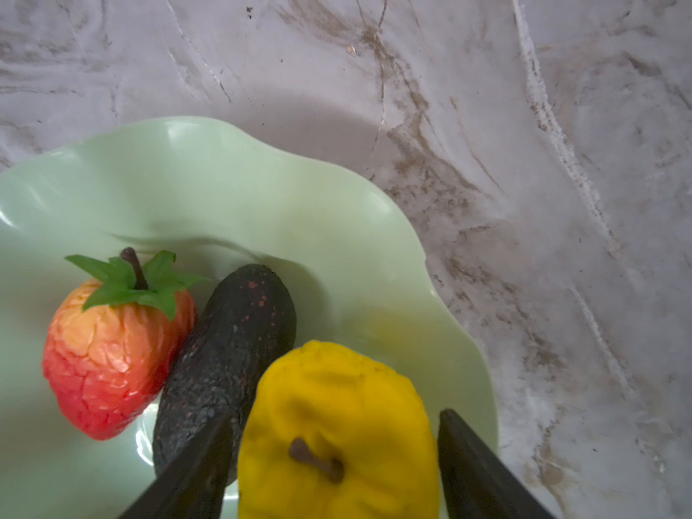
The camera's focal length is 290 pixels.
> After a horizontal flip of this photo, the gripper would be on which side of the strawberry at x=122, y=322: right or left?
left
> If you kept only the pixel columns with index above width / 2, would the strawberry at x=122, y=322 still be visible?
no
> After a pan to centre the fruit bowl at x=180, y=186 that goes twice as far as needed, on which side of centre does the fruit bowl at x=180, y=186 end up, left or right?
right
